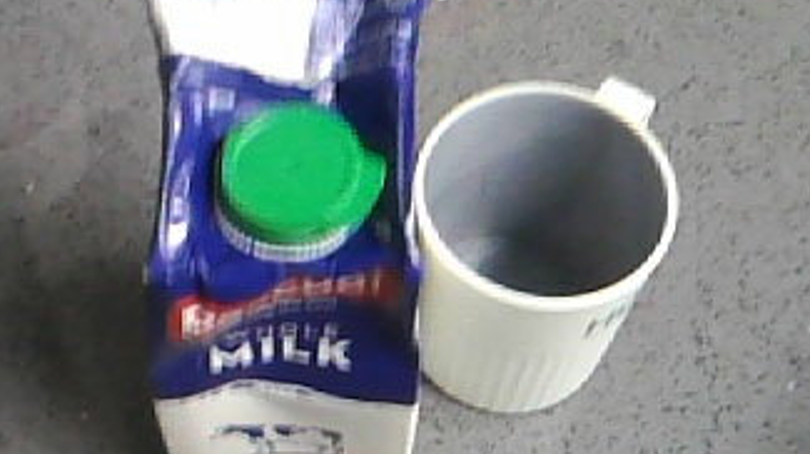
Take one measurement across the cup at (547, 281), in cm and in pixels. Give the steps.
Actual size ≈ 11.6 cm
Edges: (547, 83), (547, 407)
Size in pixels = 407 - 83 = 324 px
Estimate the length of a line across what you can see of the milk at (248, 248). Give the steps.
Actual size ≈ 5.7 cm
Edges: (155, 248), (414, 248)
Size in pixels = 414 - 155 = 259 px
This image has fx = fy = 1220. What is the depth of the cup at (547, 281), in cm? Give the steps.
Distance = focal length × actual size / size in pixels = 1220 × 11.6 / 324 = 43.7 cm
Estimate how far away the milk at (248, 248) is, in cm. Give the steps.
Distance = focal length × actual size / size in pixels = 1220 × 5.7 / 259 = 26.8 cm
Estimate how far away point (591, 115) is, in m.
0.406
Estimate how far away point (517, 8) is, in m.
0.545
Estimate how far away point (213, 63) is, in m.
0.275
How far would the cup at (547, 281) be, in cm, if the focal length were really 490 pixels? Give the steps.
Distance = focal length × actual size / size in pixels = 490 × 11.6 / 324 = 17.5 cm
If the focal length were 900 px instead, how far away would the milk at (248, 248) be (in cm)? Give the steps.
Distance = focal length × actual size / size in pixels = 900 × 5.7 / 259 = 19.8 cm
